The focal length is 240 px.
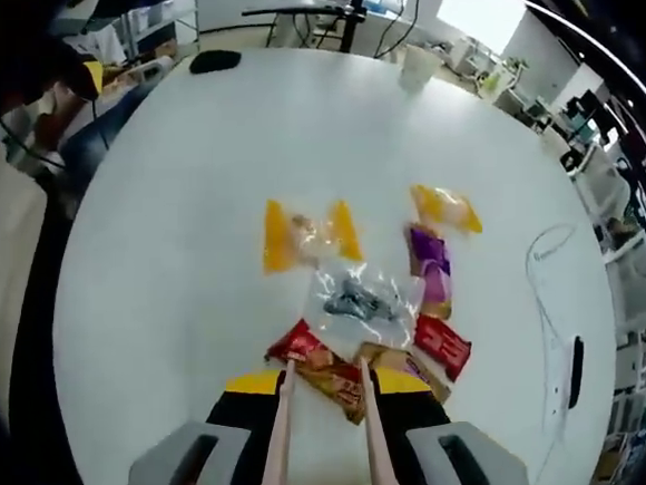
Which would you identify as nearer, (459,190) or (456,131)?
(459,190)

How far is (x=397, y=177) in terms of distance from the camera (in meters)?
0.24

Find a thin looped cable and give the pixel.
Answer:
(537, 292)

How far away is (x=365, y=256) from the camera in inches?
7.49

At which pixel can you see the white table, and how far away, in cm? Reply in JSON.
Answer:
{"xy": [168, 264], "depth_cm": 16.2}

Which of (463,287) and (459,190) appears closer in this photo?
(463,287)

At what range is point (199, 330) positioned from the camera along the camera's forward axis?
0.15m

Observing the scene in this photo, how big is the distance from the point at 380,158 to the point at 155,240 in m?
0.24

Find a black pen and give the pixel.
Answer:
[575, 358]

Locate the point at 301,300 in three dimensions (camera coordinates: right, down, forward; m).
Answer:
(-0.016, 0.042, 0.168)

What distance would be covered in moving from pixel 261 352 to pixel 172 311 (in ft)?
0.25

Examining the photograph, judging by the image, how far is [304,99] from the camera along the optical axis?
0.28 m

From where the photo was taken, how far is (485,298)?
0.19 meters

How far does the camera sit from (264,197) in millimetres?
202

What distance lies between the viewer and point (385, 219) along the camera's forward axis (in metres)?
0.21

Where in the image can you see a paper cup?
(417, 64)

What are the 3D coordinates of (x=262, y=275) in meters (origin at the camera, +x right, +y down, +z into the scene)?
(-0.045, 0.025, 0.171)

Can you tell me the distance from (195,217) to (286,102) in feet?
0.65

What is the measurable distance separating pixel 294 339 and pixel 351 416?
0.226 ft

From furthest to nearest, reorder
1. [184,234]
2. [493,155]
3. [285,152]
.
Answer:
[493,155] → [285,152] → [184,234]

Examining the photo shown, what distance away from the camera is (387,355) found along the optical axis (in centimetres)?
14.4
